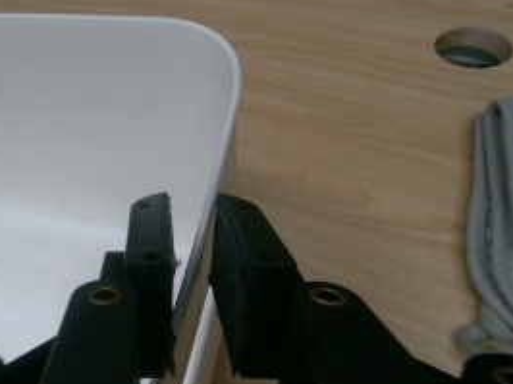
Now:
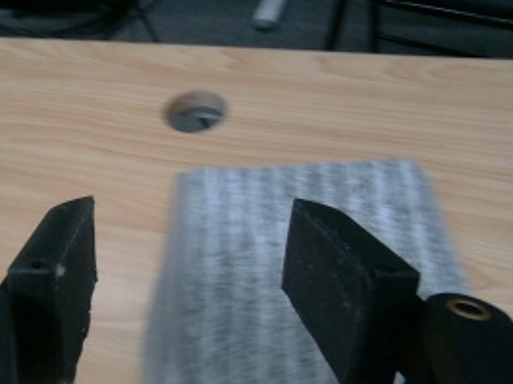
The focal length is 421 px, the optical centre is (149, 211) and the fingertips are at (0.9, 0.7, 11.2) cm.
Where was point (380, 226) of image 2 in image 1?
out of view
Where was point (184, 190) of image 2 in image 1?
[510, 115]
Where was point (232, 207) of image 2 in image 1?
out of view
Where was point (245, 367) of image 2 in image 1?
out of view
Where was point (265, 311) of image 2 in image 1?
out of view
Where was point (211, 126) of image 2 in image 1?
[496, 63]
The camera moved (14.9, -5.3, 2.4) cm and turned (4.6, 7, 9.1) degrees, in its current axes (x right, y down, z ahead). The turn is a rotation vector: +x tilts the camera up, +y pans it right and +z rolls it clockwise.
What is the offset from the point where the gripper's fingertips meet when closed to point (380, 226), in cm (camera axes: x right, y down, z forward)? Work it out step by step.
Match in image 1: out of view, so can't triangulate
Estimated depth ≈ 21.4 cm
Right of the camera = (x - centre x) * depth / focal length = (380 - 149) * 21.4 / 421 = 11.7 cm
Down from the camera = (y - centre y) * depth / focal length = (226 - 211) * 21.4 / 421 = 0.8 cm
From the fingertips = (right, down, depth) - fingertips = (11.7, 0.8, 21.4) - (0.9, 0.7, 11.2) = (10.8, 0.1, 10.2) cm
Would closing now pinch that exact spot? no
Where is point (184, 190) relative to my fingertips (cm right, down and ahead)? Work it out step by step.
Match in image 1: (510, 115)
Lens distortion: small
With the camera's turn undone = (510, 115) rotated by (-4.6, -7, -9.1) degrees = (409, 111)
Disparity in x = 409 - 184 = 225 px
Pixels from centre = 409 - 149 = 260 px
Depth = (focal length * move right - pixels from centre * move ahead) / disparity = (421 * 14.9 - 260 * 2.4) / 225 = (6272.9 - 624) / 225 = 5648.9 / 225 = 25.1 cm
Right of the camera = (x - centre x) * depth / focal length = (184 - 149) * 25.1 / 421 = 2.1 cm
Down from the camera = (y - centre y) * depth / focal length = (190 - 211) * 25.1 / 421 = -1.3 cm
From the fingertips = (right, down, depth) - fingertips = (2.1, -1.3, 25.1) - (0.9, 0.7, 11.2) = (1.2, -2.0, 13.9) cm
Would closing now pinch that exact spot? no
